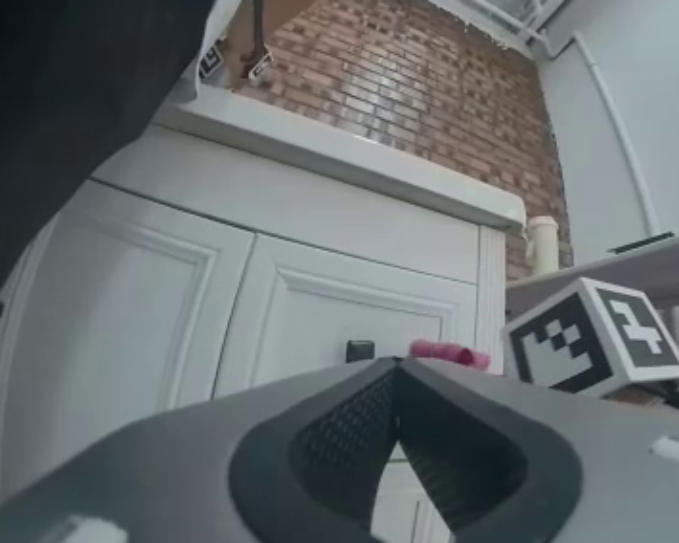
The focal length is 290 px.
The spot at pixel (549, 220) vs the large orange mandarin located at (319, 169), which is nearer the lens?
I'd need a view that shows the large orange mandarin, and this one doesn't.

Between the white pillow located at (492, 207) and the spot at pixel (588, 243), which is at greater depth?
This image doesn't seem to have a white pillow in it.

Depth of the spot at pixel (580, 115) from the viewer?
107.9 cm.

